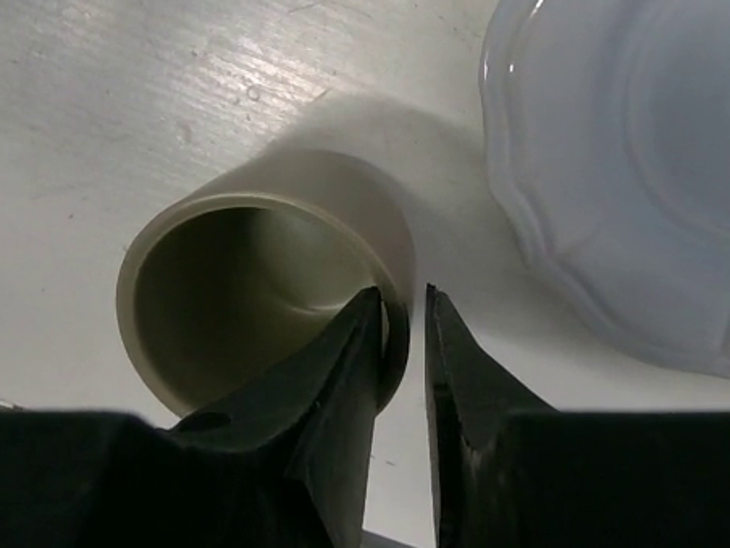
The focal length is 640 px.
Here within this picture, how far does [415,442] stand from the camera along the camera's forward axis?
21.9cm

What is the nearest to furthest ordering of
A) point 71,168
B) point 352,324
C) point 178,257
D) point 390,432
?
point 352,324, point 178,257, point 71,168, point 390,432

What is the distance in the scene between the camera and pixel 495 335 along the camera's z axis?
195mm

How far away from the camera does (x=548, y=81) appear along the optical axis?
0.147m

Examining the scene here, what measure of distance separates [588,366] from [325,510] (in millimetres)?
139

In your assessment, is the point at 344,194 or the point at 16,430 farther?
the point at 344,194

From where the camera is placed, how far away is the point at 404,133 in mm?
173

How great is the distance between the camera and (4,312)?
22.7 cm

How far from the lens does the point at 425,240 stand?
18.6 centimetres

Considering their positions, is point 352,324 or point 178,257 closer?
point 352,324

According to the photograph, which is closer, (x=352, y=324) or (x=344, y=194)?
(x=352, y=324)

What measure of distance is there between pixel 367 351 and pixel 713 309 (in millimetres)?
106

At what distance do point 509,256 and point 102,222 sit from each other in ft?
0.412

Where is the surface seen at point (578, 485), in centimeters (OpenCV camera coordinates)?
(1.1, 1.1, 3.1)

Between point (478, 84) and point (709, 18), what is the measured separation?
0.057 metres

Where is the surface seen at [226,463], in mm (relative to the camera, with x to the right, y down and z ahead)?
(-10, 13, 46)

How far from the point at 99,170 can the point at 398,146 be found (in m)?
0.091

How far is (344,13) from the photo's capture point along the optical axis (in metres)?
0.162

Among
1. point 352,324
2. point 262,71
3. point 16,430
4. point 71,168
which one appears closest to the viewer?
point 16,430

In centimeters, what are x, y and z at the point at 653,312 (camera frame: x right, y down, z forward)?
(8.0, 1.1, 17.1)

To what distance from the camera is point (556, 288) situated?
17.1cm

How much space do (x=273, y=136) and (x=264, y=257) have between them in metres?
0.034

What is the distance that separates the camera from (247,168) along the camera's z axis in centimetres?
16.8
